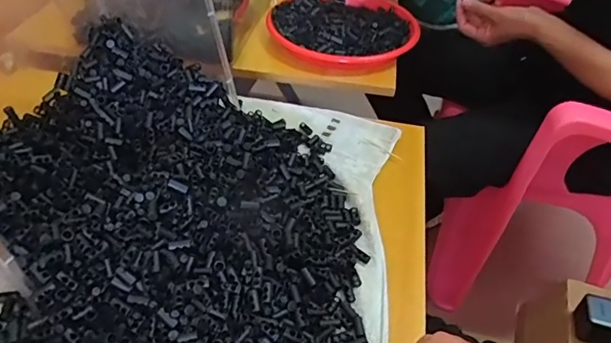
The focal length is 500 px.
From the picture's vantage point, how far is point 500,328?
98.6cm

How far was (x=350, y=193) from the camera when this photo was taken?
53.1 centimetres

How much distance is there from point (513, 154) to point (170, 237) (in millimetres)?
573

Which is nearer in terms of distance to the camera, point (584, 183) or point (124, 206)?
point (124, 206)

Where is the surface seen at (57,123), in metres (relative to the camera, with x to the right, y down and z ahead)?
(-0.259, -0.051, 0.520)

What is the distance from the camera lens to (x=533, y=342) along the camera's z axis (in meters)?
0.78

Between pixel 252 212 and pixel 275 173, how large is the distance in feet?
0.23

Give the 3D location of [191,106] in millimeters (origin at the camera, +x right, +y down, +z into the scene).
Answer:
(-122, -69, 530)

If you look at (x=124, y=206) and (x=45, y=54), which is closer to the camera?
(x=124, y=206)

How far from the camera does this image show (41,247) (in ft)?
1.31

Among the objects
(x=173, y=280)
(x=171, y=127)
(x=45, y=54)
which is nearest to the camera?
(x=173, y=280)

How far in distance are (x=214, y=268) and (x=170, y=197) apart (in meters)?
0.08

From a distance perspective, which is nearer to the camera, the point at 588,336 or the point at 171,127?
the point at 171,127

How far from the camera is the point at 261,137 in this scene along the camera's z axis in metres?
0.55

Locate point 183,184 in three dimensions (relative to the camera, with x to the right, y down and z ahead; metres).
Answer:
(-0.111, 0.012, 0.452)

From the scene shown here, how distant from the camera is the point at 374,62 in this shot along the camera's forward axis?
0.72 m

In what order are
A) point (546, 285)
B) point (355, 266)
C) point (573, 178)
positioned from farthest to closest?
point (546, 285) → point (573, 178) → point (355, 266)

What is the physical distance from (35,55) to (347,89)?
1.441ft

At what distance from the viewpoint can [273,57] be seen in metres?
0.75

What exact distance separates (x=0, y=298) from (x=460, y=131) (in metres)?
0.67

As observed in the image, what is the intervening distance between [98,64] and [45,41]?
21.8 cm

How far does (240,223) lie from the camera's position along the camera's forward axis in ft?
1.51

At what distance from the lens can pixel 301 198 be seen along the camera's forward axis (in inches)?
20.17
